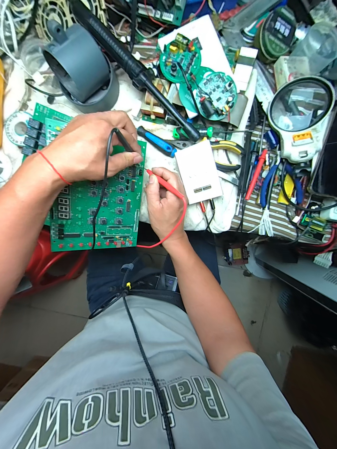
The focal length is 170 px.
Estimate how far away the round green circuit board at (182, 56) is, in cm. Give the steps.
Endpoints: (179, 33), (179, 83)
Real size ≈ 8.7 cm
Apparent size = 83 - 33 = 50 px
Depth = focal length × real size / apparent size = 170 × 8.7 / 50 = 29.6 cm
